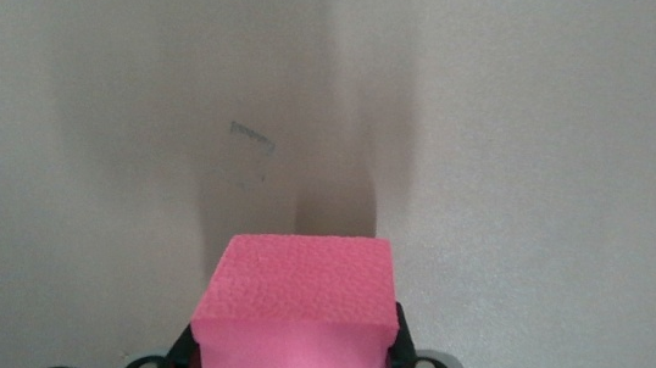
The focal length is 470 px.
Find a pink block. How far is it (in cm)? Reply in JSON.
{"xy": [295, 318], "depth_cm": 12.5}
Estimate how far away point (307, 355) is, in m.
0.127
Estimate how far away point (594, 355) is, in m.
0.201
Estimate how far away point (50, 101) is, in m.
0.195
